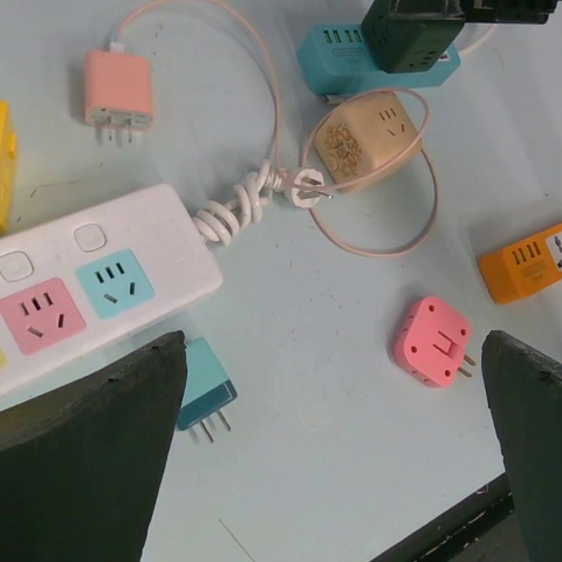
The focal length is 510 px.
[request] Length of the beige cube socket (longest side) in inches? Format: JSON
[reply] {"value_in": 3.0}
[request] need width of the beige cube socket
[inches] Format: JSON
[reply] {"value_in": 2.1}
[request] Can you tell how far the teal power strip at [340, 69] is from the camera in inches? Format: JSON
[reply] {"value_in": 16.3}
